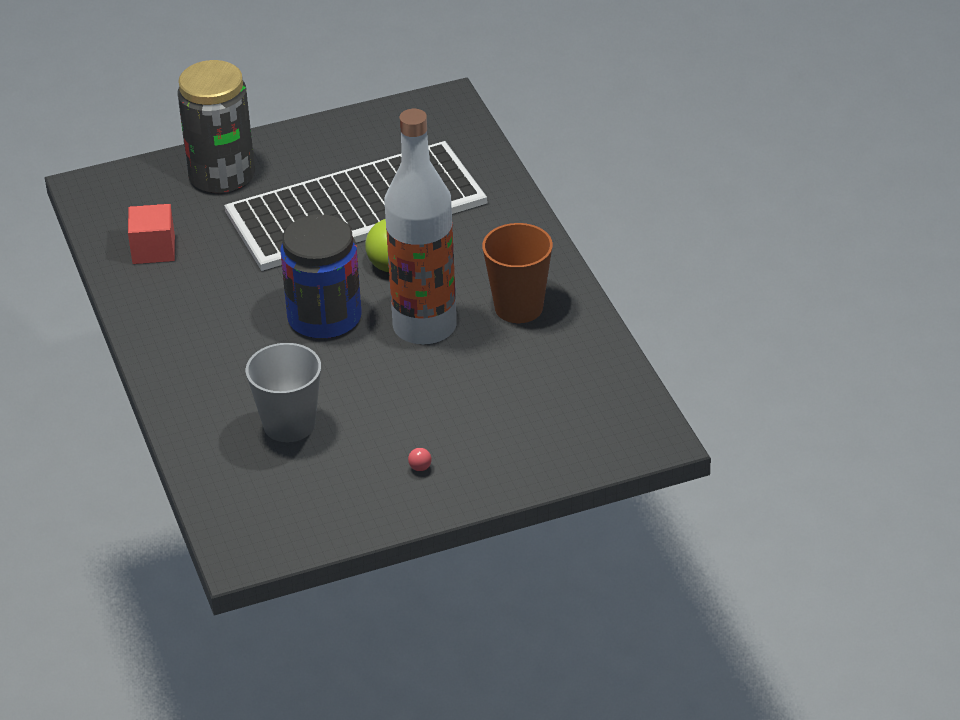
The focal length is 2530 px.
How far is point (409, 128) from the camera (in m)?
2.792
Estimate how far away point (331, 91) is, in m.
4.720
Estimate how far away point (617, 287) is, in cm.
427.1
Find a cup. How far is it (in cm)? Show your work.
Location: (285, 389)
Edge pixels: (283, 343), (283, 441)
Apparent size = 441 − 343 = 98 px
Actual size ≈ 11.0 cm
Depth = focal length × actual size ÷ apparent size = 2530 × 11.0 ÷ 98 = 284.0 cm
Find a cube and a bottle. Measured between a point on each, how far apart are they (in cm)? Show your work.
Cube: at (151, 234), depth ≈ 306.7 cm
Bottle: at (420, 241), depth ≈ 286.8 cm
Gap across the image ≈ 33.1 cm
Depth gap = 306.7 − 286.8 = 19.9 cm
Total distance = √(gap across the image² + depth gap²) = √(33.1² + 19.9²) = 38.6 cm
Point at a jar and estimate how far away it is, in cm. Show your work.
Location: (320, 276)
Edge pixels: (315, 215), (327, 337)
Apparent size = √((327 − 315)² + (337 − 215)²) = 123 px
Actual size ≈ 14.3 cm
Depth = focal length × actual size ÷ apparent size = 2530 × 14.3 ÷ 123 = 294.1 cm
